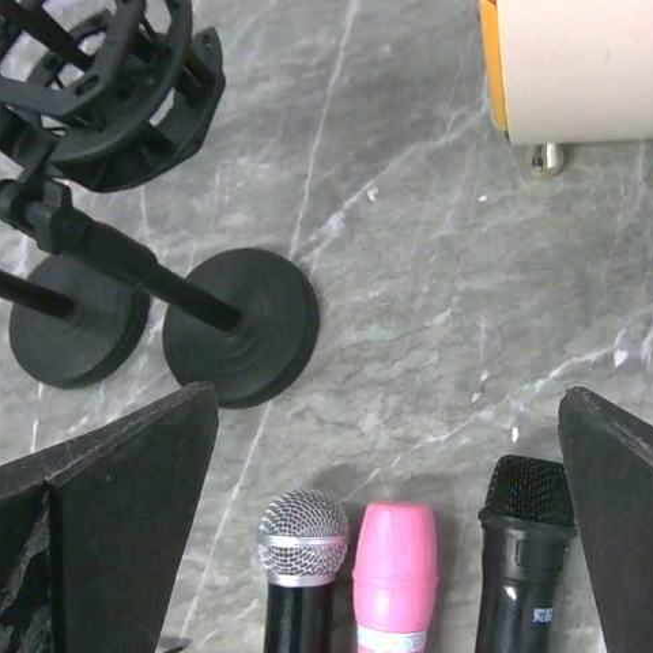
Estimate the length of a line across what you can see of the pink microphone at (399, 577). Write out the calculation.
Actual size ≈ 4.3 cm
Opposite edges: (353, 577), (437, 577)
Apparent size = 437 - 353 = 84 px
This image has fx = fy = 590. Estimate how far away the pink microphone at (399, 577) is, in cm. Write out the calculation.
Distance = focal length · actual size / apparent size = 590 · 4.3 / 84 = 30.2 cm
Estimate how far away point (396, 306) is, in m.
0.38
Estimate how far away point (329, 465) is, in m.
0.36
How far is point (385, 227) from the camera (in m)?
0.40
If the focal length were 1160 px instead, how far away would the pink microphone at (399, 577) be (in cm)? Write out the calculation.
Distance = focal length · actual size / apparent size = 1160 · 4.3 / 84 = 59.4 cm
